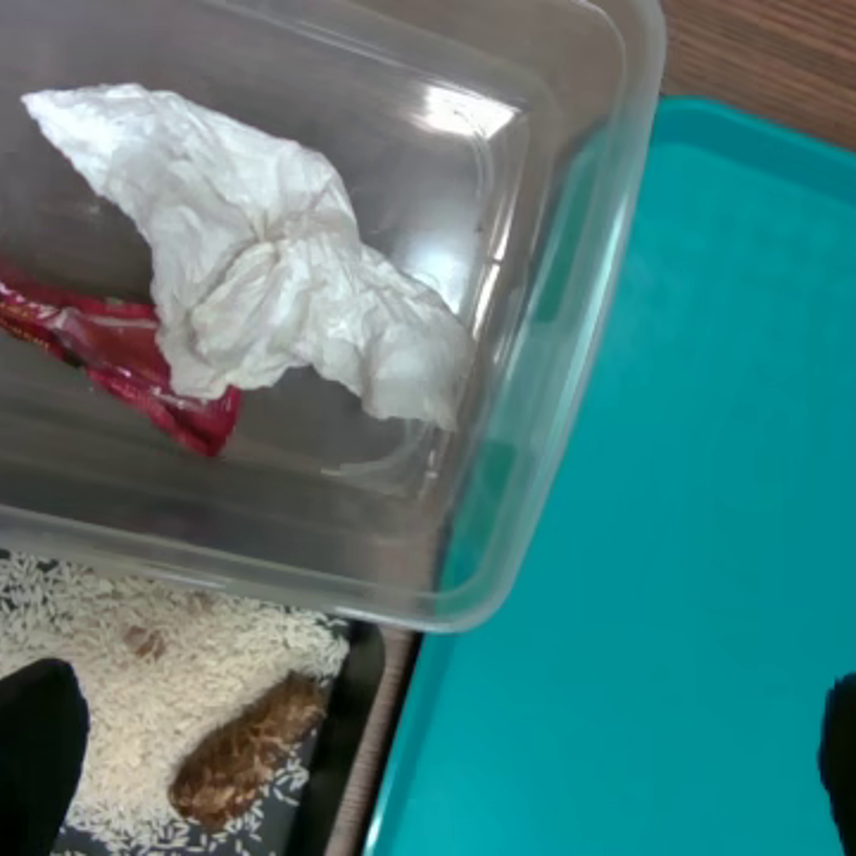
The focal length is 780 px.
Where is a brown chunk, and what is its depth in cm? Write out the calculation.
Location: (224, 773)
Opposite edges: (224, 727), (273, 768)
Size in pixels = √((273 − 224)² + (768 − 727)²) = 64 px
Real size ≈ 2.6 cm
Depth = focal length × real size / size in pixels = 780 × 2.6 / 64 = 31.7 cm
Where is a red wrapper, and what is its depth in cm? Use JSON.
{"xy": [98, 331], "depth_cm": 25.5}
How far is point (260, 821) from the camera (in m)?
0.33
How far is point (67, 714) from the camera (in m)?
0.09
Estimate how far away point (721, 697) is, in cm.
35.2
